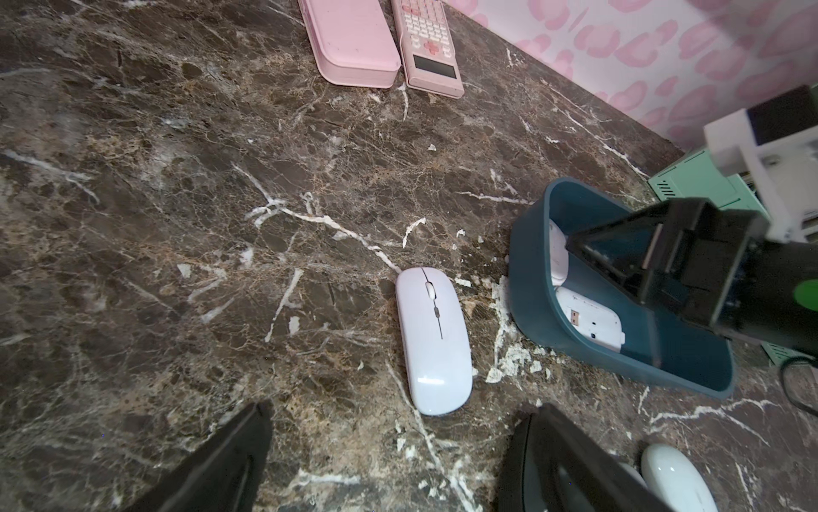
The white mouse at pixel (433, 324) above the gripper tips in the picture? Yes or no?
yes
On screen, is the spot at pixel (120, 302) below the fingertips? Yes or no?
no
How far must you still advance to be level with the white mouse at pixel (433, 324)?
11.8 centimeters
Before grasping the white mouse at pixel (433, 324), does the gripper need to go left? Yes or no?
no
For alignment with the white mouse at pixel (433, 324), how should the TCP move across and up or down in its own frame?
right: 2.6 centimeters, then down: 6.1 centimeters
